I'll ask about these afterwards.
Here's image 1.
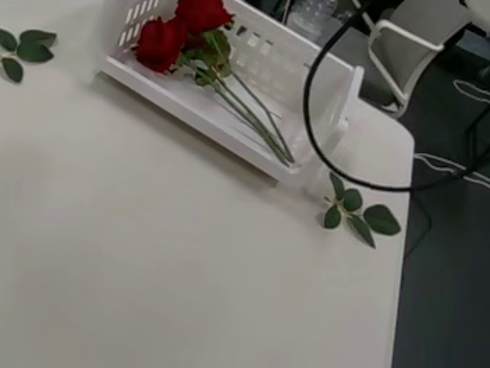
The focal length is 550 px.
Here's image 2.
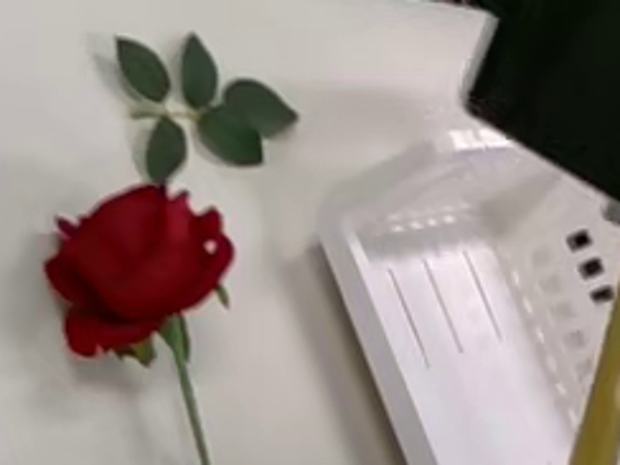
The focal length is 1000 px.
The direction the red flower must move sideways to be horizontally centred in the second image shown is right.
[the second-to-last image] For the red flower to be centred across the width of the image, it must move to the right.
